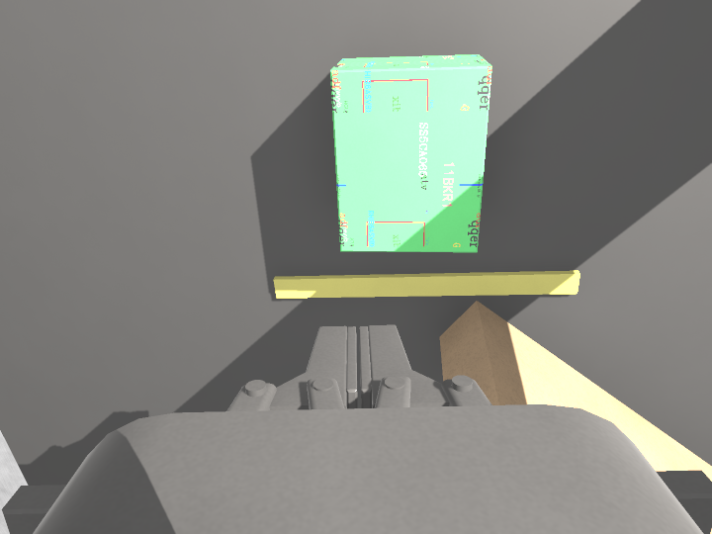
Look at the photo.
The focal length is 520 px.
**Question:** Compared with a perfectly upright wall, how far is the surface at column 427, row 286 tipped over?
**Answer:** About 90°

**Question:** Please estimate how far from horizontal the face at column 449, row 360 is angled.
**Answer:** About 90°

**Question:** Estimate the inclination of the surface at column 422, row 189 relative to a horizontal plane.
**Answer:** About 0°

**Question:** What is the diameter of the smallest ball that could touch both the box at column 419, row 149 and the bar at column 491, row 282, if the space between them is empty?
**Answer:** About 4cm

